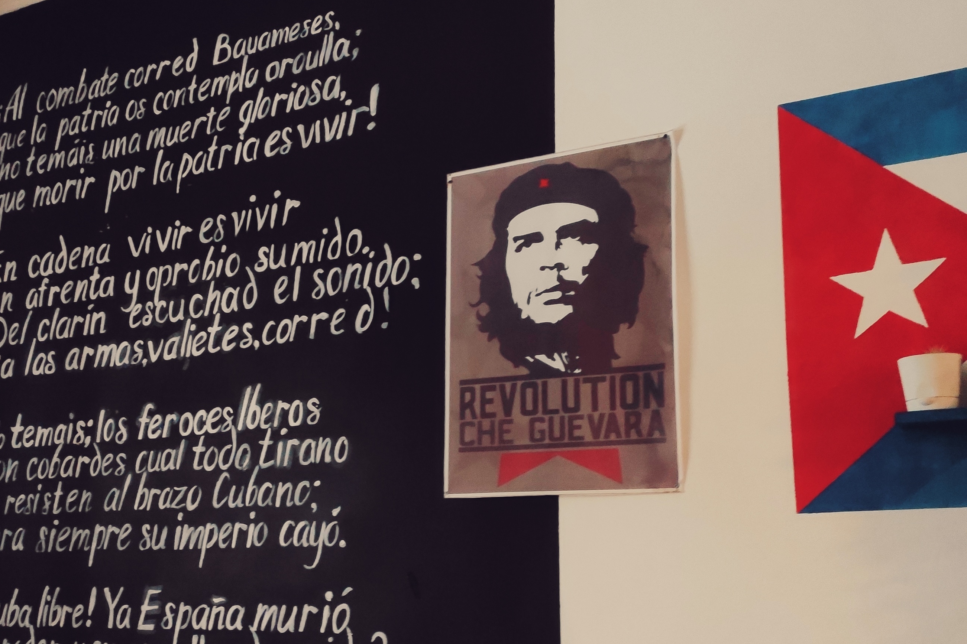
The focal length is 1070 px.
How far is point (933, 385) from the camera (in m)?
1.46
